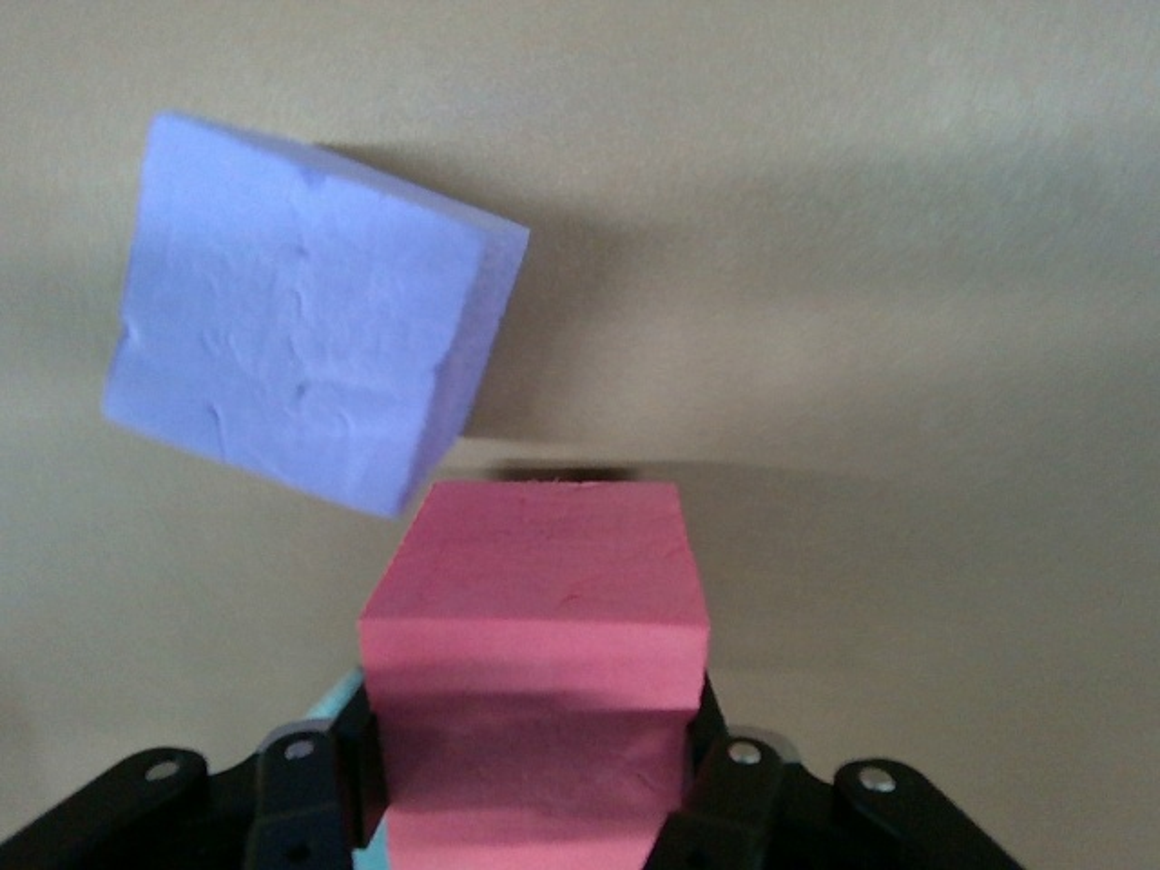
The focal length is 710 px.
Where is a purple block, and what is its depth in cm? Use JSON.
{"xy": [316, 299], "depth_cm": 12.4}
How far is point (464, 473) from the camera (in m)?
0.194
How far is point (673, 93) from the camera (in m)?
0.162
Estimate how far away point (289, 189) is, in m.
0.118
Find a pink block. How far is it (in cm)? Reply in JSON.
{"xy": [533, 626], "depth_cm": 11.6}
